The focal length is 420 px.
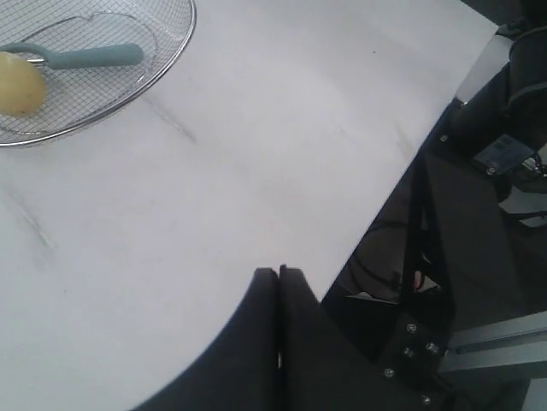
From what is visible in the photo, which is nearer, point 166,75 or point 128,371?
point 128,371

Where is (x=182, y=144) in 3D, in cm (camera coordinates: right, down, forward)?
(-10.1, -4.8, 47.6)

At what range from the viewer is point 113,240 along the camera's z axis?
411 millimetres

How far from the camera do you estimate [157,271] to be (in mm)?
404

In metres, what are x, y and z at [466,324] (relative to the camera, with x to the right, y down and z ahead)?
(0.200, 0.142, 0.438)

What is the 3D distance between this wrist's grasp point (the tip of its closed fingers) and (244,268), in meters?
0.306

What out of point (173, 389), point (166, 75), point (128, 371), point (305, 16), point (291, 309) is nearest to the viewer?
point (173, 389)

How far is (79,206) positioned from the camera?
16.60 inches

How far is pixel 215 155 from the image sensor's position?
0.475m

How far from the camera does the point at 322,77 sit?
1.846 ft

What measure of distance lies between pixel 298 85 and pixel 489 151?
25.0 centimetres

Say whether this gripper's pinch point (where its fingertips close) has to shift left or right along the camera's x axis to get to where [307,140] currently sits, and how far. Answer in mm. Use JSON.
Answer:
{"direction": "right", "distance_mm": 41}

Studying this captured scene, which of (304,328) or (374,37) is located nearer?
(304,328)

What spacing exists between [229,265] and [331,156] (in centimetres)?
18.3

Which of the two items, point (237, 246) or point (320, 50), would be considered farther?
point (320, 50)

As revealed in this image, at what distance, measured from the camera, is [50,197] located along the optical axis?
42.1cm

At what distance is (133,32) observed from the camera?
0.522 m

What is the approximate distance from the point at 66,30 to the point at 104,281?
12.18 inches

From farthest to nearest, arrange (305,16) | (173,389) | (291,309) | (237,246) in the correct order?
1. (305,16)
2. (237,246)
3. (291,309)
4. (173,389)

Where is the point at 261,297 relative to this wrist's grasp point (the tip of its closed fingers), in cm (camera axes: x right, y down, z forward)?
(-0.4, -0.6, -2.3)

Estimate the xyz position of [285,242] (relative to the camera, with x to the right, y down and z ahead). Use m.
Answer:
(0.014, 0.059, 0.441)

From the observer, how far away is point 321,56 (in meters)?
0.581

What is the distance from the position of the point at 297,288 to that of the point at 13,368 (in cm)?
35.1

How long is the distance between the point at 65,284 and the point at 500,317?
435 millimetres

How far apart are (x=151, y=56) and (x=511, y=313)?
1.624 ft

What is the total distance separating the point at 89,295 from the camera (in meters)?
0.384

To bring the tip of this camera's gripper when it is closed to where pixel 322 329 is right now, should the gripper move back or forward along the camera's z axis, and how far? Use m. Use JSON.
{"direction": "back", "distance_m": 0.036}
